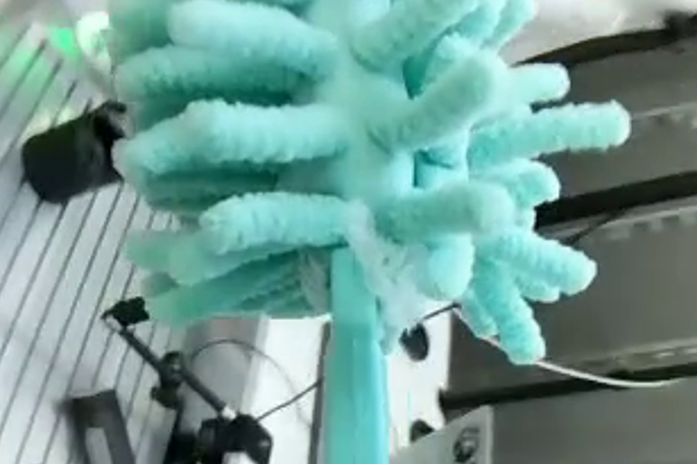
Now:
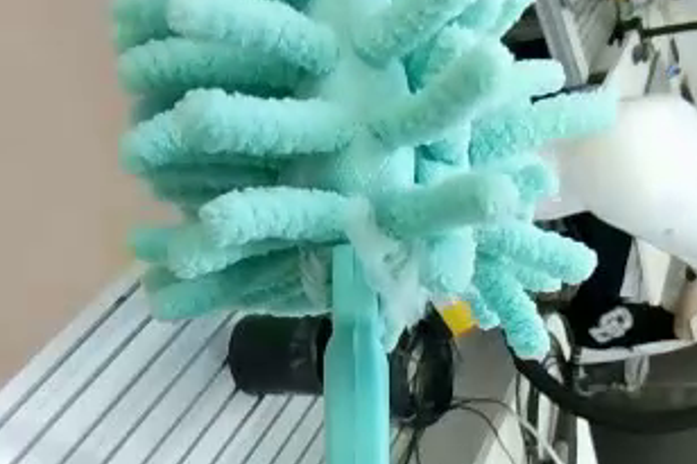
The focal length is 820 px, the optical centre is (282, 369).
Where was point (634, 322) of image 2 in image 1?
hidden
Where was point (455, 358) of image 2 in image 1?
hidden
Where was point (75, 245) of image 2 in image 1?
out of view
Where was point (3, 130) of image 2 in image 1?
out of view
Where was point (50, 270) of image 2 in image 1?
out of view
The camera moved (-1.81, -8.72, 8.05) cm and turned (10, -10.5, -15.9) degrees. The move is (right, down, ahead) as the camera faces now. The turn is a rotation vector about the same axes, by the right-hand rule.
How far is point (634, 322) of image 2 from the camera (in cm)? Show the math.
In image 1: hidden, so can't triangulate
Depth ≈ 233.8 cm
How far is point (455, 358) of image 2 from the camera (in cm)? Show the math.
In image 1: hidden, so can't triangulate
Depth ≈ 109.3 cm
